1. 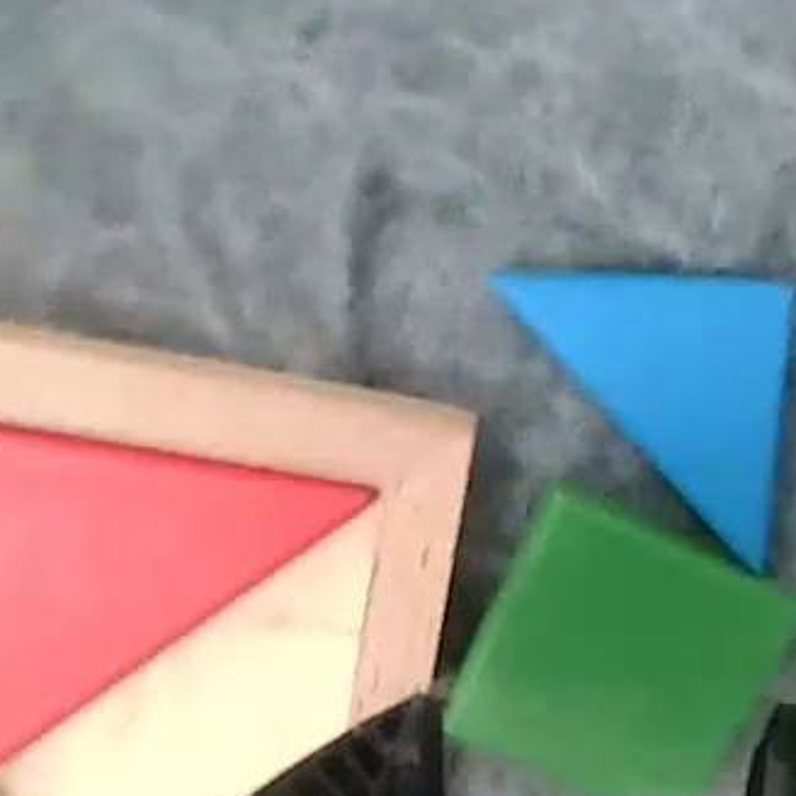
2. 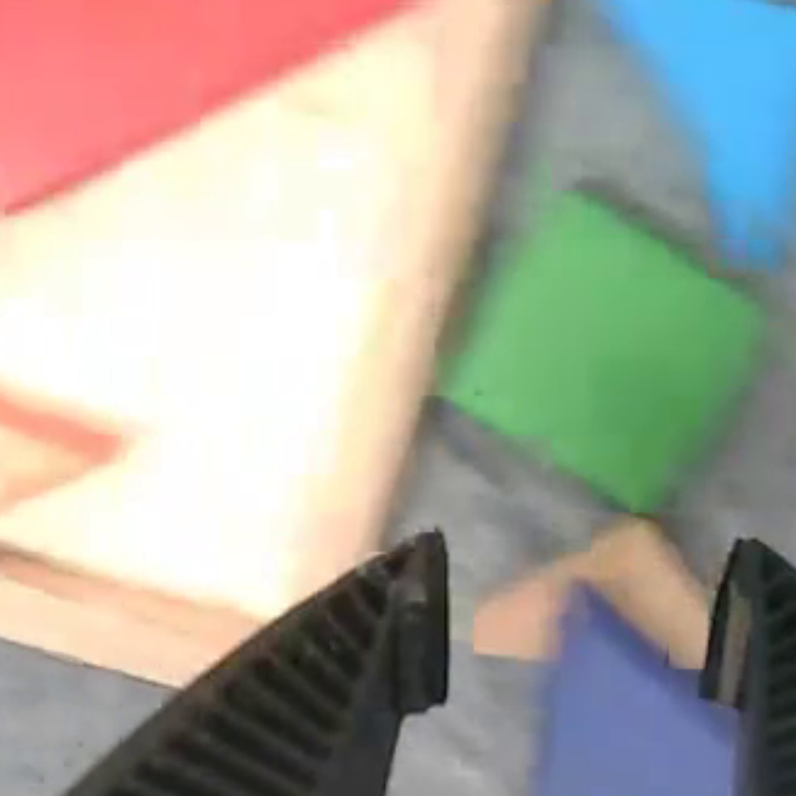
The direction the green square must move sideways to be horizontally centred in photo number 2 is left.
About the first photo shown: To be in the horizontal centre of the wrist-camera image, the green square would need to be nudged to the left.
